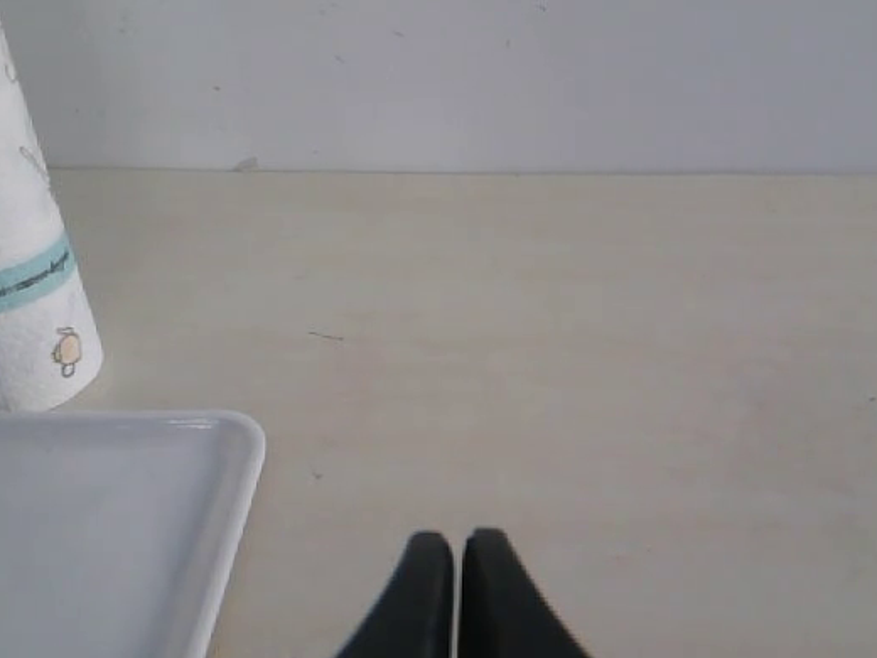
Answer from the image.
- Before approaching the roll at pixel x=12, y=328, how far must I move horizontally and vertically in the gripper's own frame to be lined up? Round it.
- Move 0.21 m left and 0.05 m down.
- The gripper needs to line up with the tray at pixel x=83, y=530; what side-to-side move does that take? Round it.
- For the tray at pixel x=83, y=530: 0.16 m left.
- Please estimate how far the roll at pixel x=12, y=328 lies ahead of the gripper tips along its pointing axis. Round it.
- That'd be 0.28 m.
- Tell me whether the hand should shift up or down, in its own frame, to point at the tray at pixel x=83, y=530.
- Go down.
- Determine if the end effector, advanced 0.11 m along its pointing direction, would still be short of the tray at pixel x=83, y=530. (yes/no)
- yes
